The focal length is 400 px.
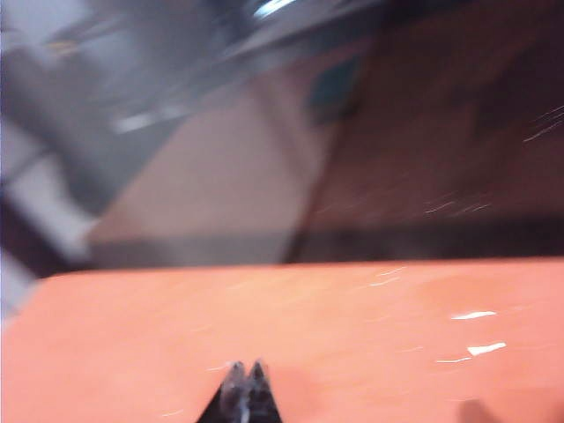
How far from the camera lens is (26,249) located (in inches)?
24.31

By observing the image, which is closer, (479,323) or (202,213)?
(479,323)

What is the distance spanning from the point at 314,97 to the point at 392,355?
47.6cm

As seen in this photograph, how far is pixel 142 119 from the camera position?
76.5 centimetres

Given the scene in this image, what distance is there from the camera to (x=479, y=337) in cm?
27.1

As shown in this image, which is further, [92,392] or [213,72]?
[213,72]

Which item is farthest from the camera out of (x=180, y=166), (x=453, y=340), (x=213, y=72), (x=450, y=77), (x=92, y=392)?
(x=213, y=72)

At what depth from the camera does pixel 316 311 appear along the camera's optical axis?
1.118ft

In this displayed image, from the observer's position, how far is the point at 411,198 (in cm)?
40.2

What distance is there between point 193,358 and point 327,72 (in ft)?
1.771

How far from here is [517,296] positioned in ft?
0.920

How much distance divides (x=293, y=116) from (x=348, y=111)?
10.1 centimetres

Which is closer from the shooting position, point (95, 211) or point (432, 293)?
point (432, 293)

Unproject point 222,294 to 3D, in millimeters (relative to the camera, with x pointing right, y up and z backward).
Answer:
(-65, -85, -404)

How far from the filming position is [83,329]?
1.490ft

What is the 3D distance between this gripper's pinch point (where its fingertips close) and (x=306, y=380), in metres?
0.225

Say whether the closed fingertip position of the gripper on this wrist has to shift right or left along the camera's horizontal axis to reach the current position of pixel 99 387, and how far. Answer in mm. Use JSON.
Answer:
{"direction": "left", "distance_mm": 167}

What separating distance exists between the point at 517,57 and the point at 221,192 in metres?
0.416

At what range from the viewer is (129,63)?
0.746 m

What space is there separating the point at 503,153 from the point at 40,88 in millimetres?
653

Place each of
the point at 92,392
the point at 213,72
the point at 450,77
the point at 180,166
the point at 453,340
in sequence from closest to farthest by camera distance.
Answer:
the point at 453,340, the point at 92,392, the point at 450,77, the point at 180,166, the point at 213,72

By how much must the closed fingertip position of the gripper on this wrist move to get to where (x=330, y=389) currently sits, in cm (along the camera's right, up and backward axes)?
(4.0, -9.1, -19.2)

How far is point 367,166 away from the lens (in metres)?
0.467

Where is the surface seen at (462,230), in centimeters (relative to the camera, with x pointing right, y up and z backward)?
(15.2, -1.8, -35.0)

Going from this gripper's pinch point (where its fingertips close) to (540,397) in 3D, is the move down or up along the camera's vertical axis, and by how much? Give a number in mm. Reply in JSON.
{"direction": "down", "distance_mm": 71}

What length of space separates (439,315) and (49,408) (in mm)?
366

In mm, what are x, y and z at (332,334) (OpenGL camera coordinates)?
(36, -99, -319)
